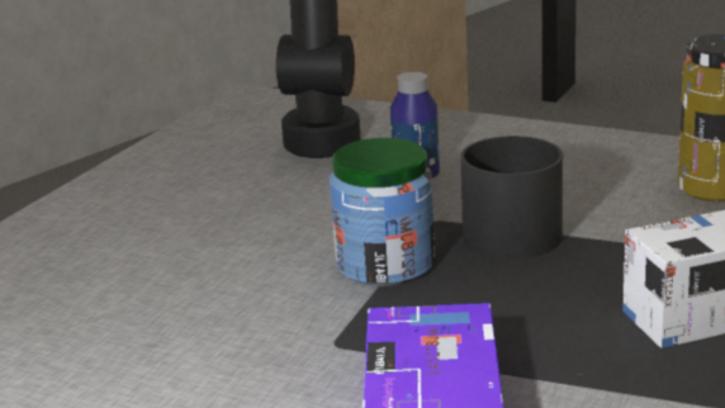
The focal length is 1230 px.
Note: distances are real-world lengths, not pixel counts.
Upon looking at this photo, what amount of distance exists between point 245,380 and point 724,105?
51.3 cm

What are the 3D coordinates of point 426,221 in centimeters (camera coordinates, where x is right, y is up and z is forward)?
(5.4, -1.5, 103.9)

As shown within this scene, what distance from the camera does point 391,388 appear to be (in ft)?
2.726

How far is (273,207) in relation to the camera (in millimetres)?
1214

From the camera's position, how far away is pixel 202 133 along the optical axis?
55.56 inches

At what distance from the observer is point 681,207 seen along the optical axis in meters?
1.157

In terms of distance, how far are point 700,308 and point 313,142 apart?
0.517 m

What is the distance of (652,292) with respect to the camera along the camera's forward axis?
0.926m

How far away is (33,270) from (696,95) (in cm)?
62.6

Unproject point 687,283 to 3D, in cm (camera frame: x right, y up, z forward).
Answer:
(24.5, -6.0, 91.1)

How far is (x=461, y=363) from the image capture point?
0.854 metres

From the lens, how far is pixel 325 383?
3.011 feet

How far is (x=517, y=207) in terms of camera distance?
1.058 metres

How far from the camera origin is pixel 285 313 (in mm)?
1018

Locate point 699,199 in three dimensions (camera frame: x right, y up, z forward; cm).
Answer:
(32.5, 0.4, 116.9)
